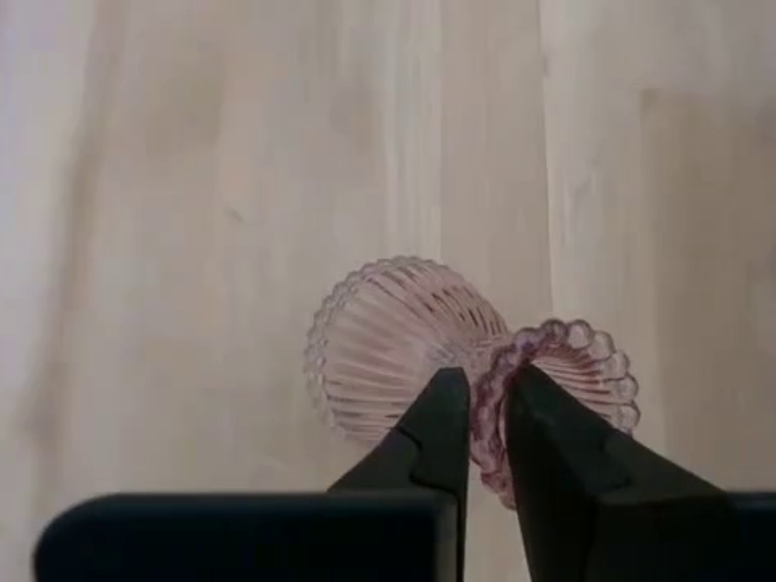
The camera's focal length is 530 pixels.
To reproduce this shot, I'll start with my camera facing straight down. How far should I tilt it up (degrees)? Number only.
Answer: 12
